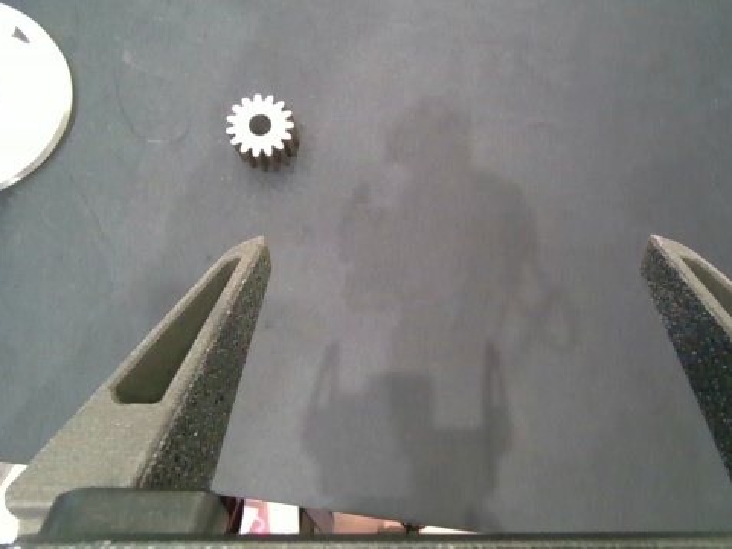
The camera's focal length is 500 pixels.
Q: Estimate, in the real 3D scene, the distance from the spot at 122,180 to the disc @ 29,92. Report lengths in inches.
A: My estimate is 3.4 in.
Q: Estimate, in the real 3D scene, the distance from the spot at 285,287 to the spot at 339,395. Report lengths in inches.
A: My estimate is 3.1 in.
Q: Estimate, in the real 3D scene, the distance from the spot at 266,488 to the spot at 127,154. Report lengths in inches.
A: My estimate is 9.4 in.
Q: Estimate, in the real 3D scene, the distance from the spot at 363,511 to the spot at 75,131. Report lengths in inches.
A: My estimate is 12.4 in.
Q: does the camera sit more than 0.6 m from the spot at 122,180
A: No
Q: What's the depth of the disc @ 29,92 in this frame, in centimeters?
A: Roughly 35.0 cm from the viewpoint.
